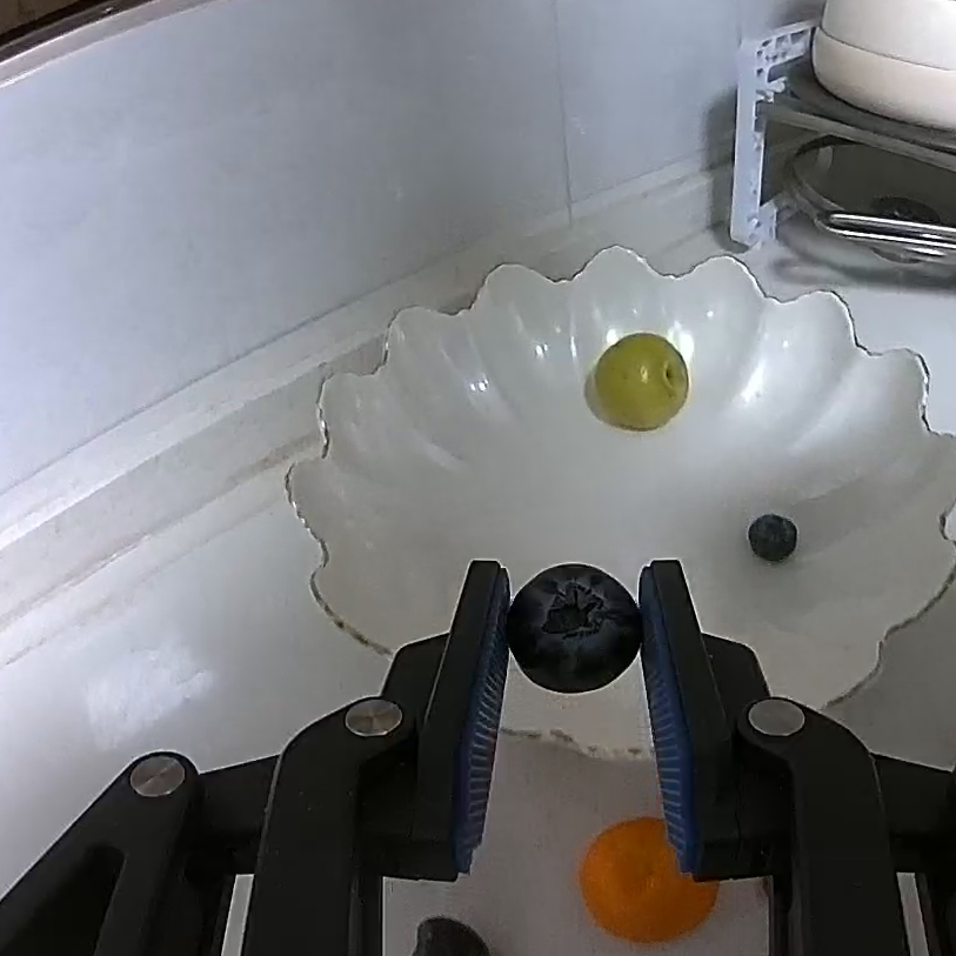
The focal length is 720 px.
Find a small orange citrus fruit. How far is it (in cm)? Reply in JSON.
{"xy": [639, 888], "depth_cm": 18.2}
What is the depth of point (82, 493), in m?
0.313
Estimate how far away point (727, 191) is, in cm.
56.7
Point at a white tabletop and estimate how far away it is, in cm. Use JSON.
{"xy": [112, 659], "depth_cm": 28.4}
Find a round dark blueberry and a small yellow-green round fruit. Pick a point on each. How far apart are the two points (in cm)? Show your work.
Round dark blueberry: at (575, 628), depth ≈ 11.2 cm
Small yellow-green round fruit: at (639, 380), depth ≈ 35.7 cm
Gap across the image ≈ 5.6 cm
Depth gap = 35.7 - 11.2 = 24.5 cm
Distance = sqrt(gap across the image^2 + depth gap^2) = sqrt(5.6^2 + 24.5^2) = 25.1 cm
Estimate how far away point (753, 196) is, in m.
0.499
